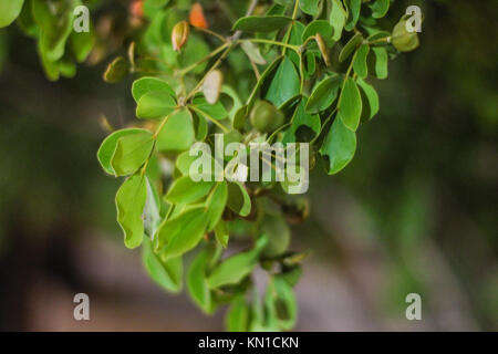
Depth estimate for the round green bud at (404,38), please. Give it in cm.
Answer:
From where the picture was taken, the round green bud at (404,38) is about 32.7 centimetres away.
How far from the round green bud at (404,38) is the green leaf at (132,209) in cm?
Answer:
The vector from the green leaf at (132,209) to the round green bud at (404,38) has a length of 12.2 centimetres.
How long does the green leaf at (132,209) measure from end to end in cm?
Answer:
Tip to tip, the green leaf at (132,209) measures about 2.8 centimetres.
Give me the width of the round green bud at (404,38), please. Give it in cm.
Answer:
Measured across, the round green bud at (404,38) comes to 1.1 centimetres.
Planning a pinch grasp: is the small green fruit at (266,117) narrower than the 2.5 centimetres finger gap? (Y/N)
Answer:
Y
